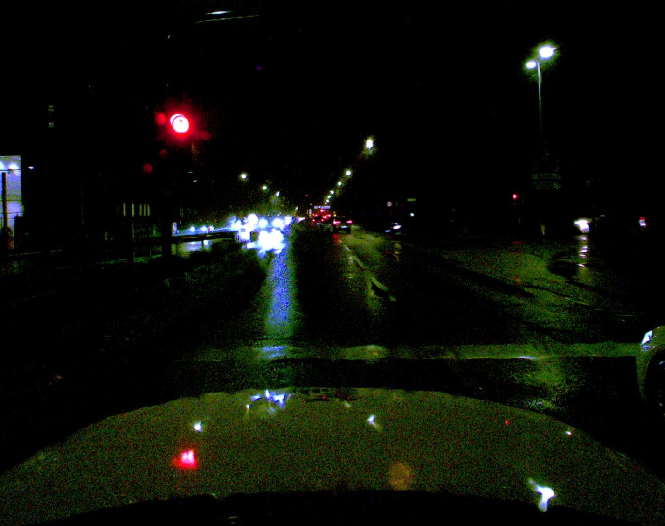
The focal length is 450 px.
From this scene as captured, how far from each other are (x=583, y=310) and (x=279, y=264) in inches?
364

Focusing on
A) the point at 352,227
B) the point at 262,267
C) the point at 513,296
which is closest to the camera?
the point at 513,296

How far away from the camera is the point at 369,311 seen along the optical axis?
298 inches

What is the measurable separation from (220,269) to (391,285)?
432cm

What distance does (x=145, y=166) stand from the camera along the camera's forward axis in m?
61.2

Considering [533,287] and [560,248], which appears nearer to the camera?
[533,287]

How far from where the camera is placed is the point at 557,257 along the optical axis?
15648mm

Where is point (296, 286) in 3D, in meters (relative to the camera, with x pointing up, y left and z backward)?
(-0.52, 0.82, -10.17)

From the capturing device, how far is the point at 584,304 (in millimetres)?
7826

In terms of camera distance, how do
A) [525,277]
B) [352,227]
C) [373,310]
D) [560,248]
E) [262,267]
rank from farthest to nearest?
[352,227] > [560,248] > [262,267] > [525,277] > [373,310]

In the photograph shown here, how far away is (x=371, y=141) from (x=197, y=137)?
46.1 meters

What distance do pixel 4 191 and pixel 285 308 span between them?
2837 cm

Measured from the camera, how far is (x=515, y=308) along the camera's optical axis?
765 centimetres

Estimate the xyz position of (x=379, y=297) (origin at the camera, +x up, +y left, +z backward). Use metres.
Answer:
(-0.63, -0.88, -8.79)

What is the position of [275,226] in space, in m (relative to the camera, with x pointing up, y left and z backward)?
(3.35, 5.37, -42.05)

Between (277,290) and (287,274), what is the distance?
282cm

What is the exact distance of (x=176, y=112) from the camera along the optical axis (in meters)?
8.44

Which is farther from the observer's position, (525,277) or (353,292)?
(525,277)

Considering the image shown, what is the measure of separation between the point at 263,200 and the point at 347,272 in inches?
1194

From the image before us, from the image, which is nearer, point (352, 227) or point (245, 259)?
point (245, 259)

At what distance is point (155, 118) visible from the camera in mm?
8390

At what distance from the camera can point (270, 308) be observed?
7.89 metres

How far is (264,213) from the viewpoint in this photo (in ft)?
137
